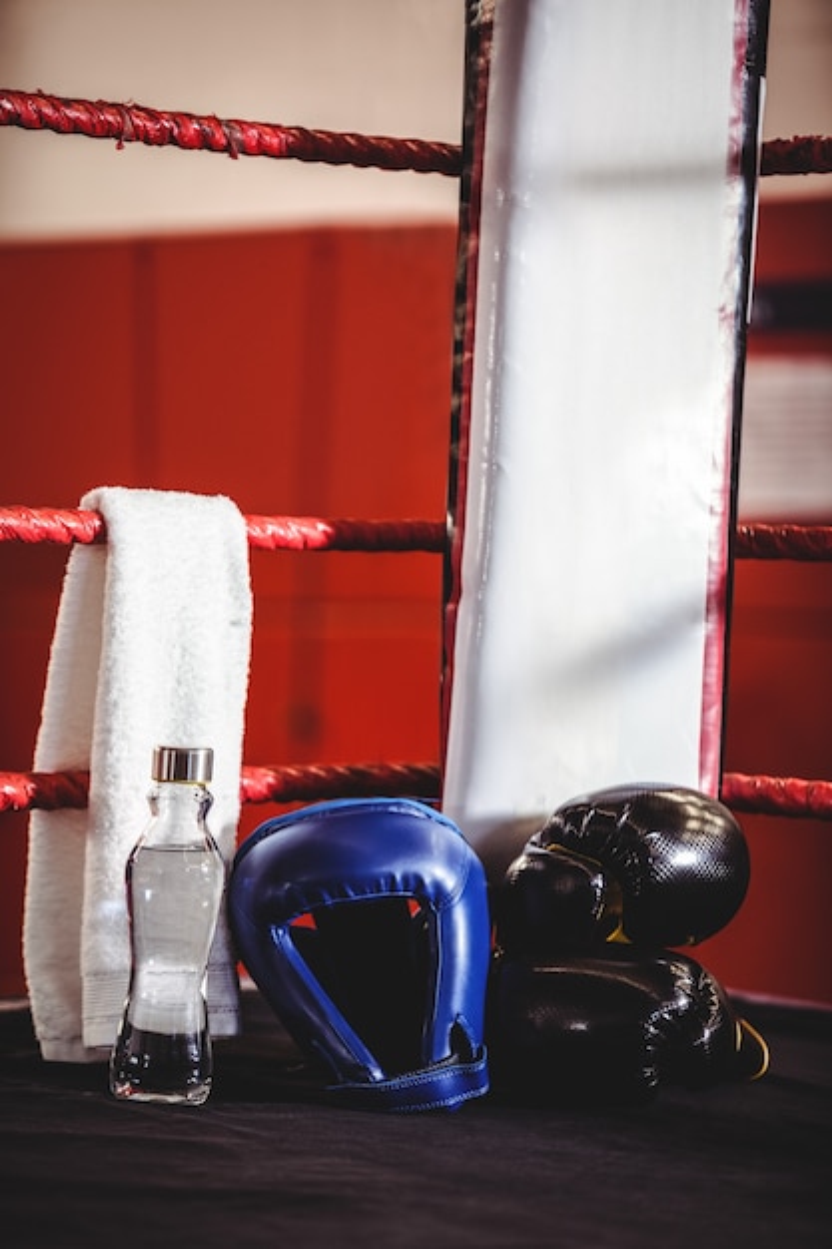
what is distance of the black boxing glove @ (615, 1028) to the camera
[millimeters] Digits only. 1758
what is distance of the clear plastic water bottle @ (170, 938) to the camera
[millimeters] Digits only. 1777
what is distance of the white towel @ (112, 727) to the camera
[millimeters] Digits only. 1846
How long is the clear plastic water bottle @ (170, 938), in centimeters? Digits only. 25.9
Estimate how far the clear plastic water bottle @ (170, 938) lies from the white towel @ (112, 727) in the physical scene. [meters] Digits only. 0.177
